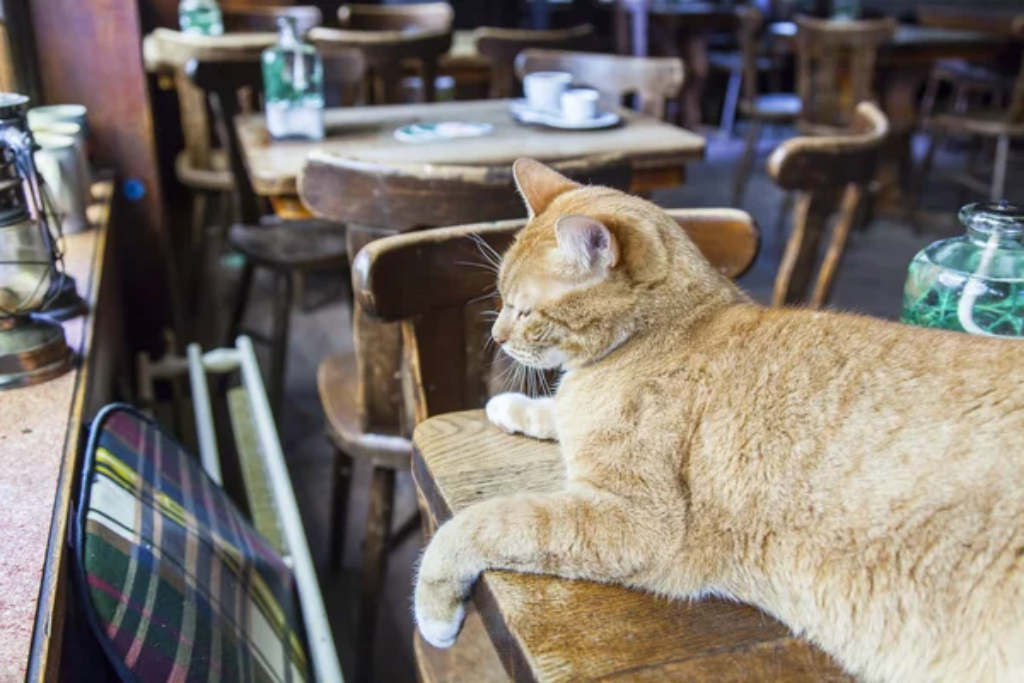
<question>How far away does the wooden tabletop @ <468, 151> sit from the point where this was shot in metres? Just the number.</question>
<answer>2.19</answer>
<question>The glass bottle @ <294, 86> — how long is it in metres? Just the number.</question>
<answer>0.21</answer>
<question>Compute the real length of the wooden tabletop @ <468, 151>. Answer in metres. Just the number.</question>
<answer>0.78</answer>
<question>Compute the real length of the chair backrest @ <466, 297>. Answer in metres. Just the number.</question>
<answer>0.48</answer>
